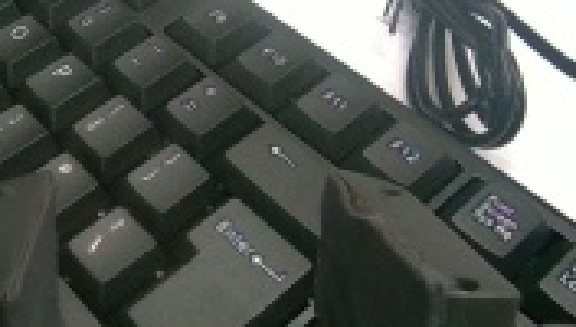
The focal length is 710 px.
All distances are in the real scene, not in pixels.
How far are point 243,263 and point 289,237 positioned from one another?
1.3 cm

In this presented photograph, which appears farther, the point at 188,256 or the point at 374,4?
the point at 374,4

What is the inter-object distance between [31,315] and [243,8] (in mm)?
120

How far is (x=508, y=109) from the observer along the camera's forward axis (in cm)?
17.6

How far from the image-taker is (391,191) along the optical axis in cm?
9.6

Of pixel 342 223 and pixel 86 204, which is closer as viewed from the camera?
pixel 342 223

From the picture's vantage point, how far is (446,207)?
0.153 m

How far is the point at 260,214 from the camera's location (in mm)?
150

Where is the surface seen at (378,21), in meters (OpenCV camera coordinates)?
(0.025, -0.041, 0.220)

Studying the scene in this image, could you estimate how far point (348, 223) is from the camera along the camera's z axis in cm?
9.1

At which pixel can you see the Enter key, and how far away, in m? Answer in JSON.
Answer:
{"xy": [220, 289], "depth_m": 0.134}

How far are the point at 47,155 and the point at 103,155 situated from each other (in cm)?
1.4

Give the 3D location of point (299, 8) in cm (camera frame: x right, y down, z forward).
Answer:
(0.2, -4.6, 22.0)

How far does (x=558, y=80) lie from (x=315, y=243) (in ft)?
0.331

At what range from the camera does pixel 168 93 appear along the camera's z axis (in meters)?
0.164

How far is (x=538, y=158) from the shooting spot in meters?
0.193

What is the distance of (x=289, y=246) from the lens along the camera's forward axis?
14.1cm
